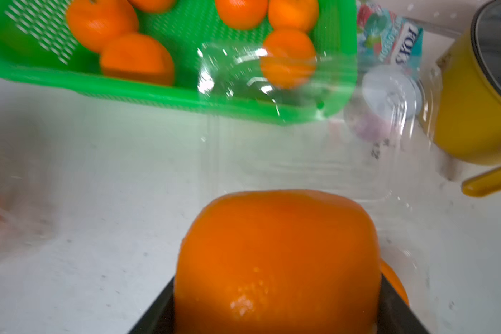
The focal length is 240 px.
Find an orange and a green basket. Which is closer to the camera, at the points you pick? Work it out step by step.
Orange: at (277, 284), depth ≈ 6.1 cm
Green basket: at (21, 43), depth ≈ 25.2 cm
Compare the depths: 6.1 < 25.2
Closer: orange
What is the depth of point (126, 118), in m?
0.31
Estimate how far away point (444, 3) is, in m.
0.43
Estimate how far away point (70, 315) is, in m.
0.23
